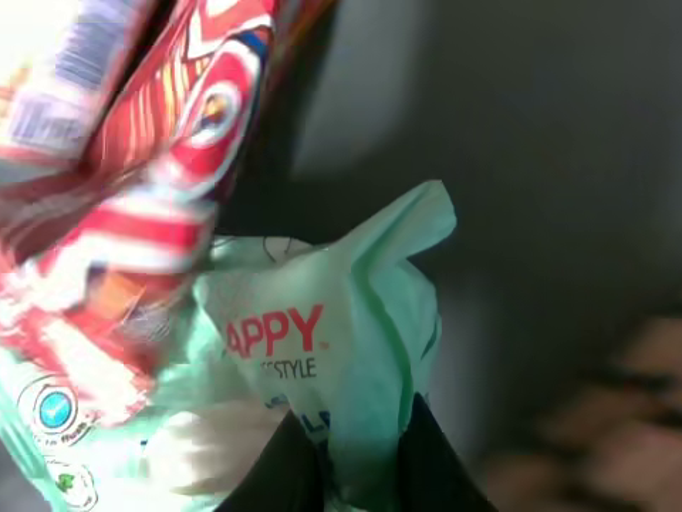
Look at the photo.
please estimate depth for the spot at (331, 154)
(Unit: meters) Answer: 0.132 m or so.
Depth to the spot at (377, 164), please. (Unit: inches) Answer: Somewhere near 5.2 in.
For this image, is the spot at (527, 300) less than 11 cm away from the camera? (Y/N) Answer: N
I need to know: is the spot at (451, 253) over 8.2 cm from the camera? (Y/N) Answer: Y
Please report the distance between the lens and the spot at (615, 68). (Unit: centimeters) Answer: I'd say 13.2 cm.
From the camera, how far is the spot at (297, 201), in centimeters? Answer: Around 13.5 cm.
